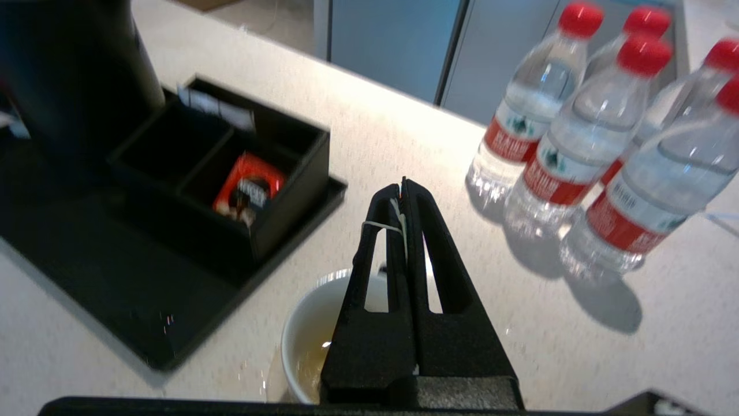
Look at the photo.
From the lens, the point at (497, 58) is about 143.0cm away.
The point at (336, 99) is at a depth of 54.4cm.
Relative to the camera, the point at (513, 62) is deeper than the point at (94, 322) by 111.3cm.
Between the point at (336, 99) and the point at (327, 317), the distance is 37.7cm.
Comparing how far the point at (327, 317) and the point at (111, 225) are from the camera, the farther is the point at (111, 225).
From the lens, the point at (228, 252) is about 32.6cm away.
